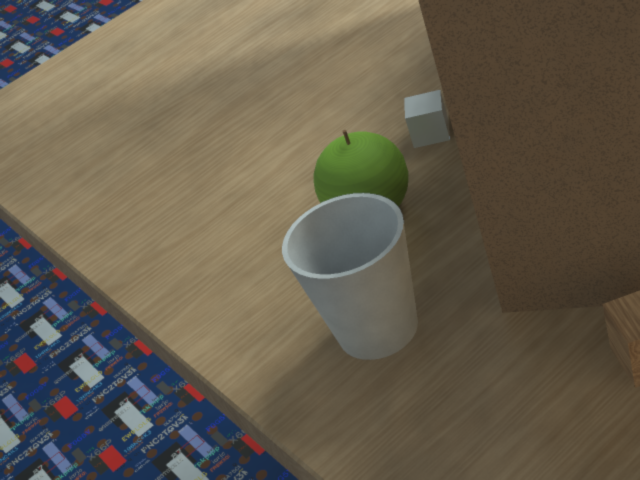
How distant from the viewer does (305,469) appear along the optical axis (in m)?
0.548

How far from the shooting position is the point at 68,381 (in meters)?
1.995

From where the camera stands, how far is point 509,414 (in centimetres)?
53.3

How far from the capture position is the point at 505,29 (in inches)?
18.33

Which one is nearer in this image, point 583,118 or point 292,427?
point 583,118

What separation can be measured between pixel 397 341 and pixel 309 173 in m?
0.202

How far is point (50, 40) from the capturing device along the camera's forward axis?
10.677 feet

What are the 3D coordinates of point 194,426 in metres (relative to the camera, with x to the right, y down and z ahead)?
(-0.219, 0.325, 1.804)

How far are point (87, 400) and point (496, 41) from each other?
160.4 centimetres

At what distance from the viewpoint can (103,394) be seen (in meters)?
1.937

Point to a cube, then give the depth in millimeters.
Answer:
(426, 119), 718 millimeters

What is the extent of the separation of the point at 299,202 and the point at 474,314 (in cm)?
18.2

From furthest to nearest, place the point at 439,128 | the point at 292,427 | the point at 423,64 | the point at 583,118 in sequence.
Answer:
the point at 423,64
the point at 439,128
the point at 292,427
the point at 583,118

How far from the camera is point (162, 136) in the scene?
0.853m

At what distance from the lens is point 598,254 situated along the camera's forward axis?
544 mm

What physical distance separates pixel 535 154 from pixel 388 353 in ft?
0.487

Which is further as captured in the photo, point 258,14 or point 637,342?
point 258,14

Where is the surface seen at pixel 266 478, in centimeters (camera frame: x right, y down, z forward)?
(-8.6, 38.4, 166.9)
